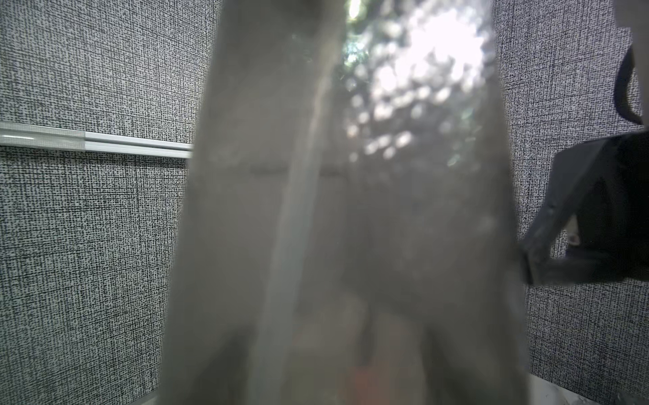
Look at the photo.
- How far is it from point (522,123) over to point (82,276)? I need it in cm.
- 95 centimeters
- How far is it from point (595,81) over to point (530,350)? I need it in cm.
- 58 centimeters
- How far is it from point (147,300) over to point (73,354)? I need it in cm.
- 12 centimeters
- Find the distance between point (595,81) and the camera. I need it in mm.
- 458 millimeters
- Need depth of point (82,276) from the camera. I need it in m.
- 0.39 meters
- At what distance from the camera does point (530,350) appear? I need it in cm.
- 55 centimeters
